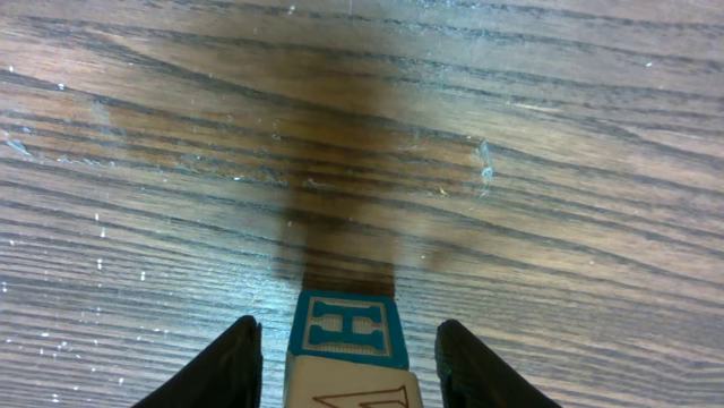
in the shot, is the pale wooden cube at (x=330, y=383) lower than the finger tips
Yes.
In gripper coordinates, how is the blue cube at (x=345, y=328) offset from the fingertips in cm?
Left: 0.3 cm, then up: 0.0 cm, then forward: 0.3 cm.
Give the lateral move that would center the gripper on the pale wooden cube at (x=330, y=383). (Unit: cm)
Left: 0.6 cm.
